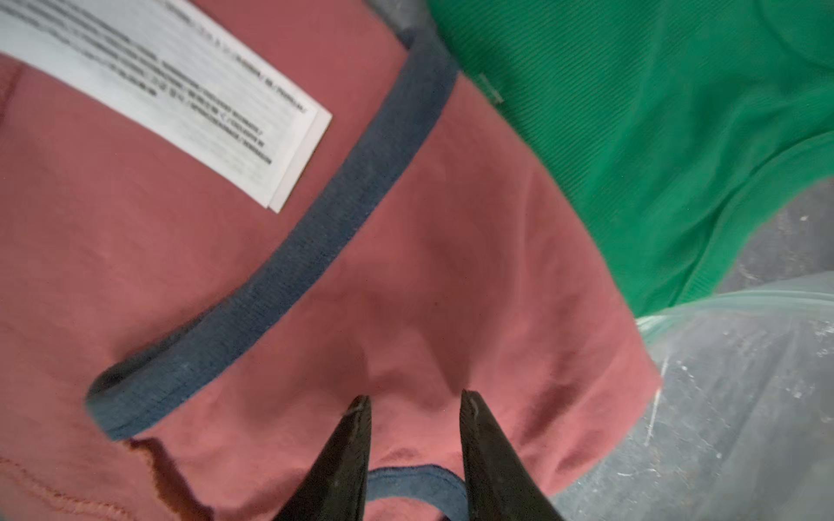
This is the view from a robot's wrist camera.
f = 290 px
How far in the gripper's pointing direction does the cloth at <667, 103> lie beyond the fingertips?
A) 6.9 cm
B) 4.1 cm
C) 2.5 cm
D) 11.3 cm
Answer: A
Along the direction of approach, how far does the label at <146, 55> lie ahead of the tips?
A) 3.8 cm
B) 11.8 cm
C) 2.1 cm
D) 6.7 cm
Answer: C
Need the vertical delta between the gripper's pointing axis and the label at <146, 55> in tool coordinates.
A) up by 9.6 cm
B) down by 9.6 cm
Answer: A
left or right for the label at <146, 55>
A) right
B) left
Answer: B
how far left right up down to get on the cloth at <667, 103>
A) right by 10.2 cm, up by 8.6 cm
B) left by 10.2 cm, up by 8.6 cm
C) right by 10.2 cm, down by 8.6 cm
D) left by 10.2 cm, down by 8.6 cm
Answer: A
